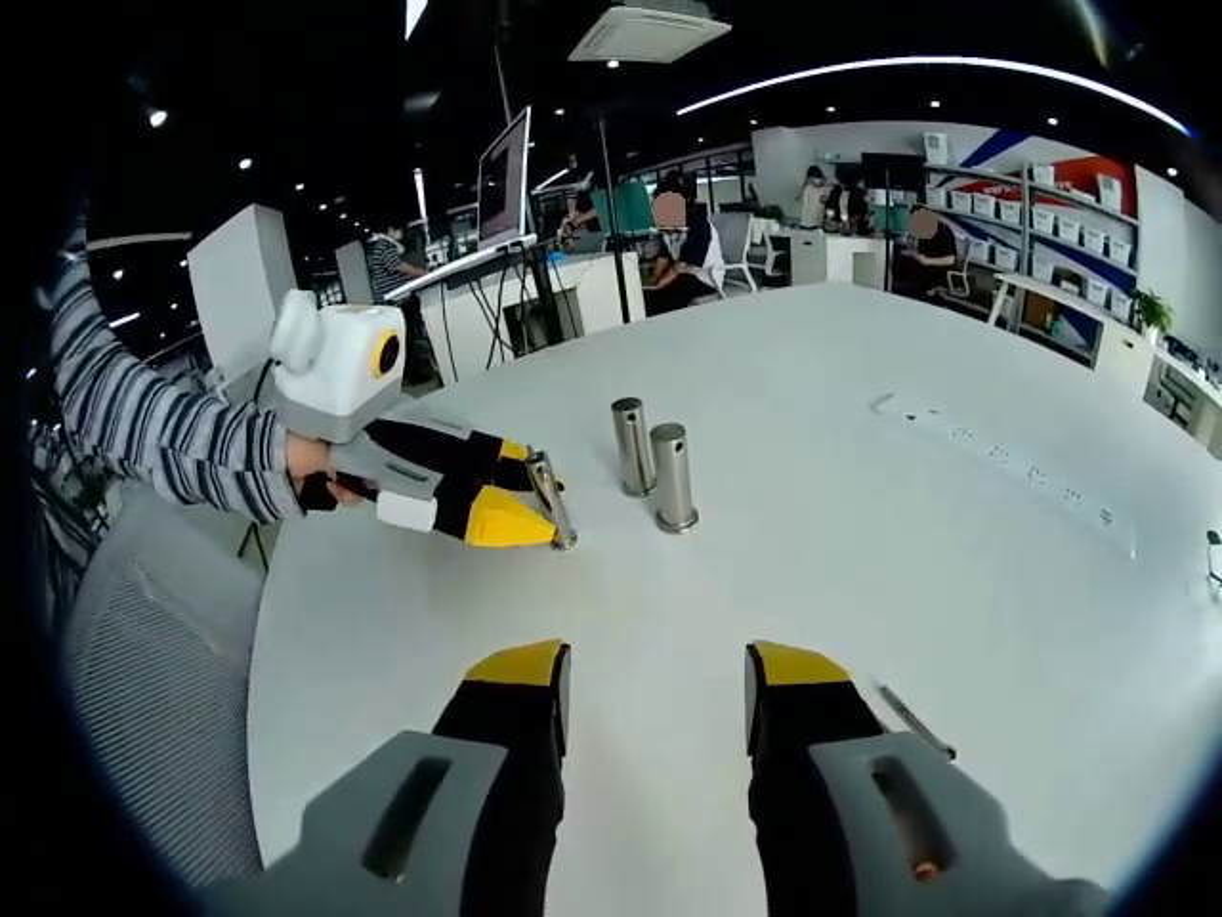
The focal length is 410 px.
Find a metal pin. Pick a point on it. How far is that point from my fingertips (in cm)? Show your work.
Where the fingertips would meet: pixel (648, 652), depth ≈ 12.5 cm
Metal pin: pixel (638, 478), depth ≈ 26.7 cm
Ahead = object depth - fingertip depth = 26.7 - 12.5 = 14.2 cm
Right of the fingertips ≈ -0.2 cm
Down from the fingertips ≈ -5.5 cm
Total distance = √(ahead² + right² + down²) = √(14.2² + (-0.2)² + (-5.5)²) = 15.2 cm
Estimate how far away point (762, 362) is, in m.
0.446
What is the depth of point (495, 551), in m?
0.246
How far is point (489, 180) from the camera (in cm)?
65.4
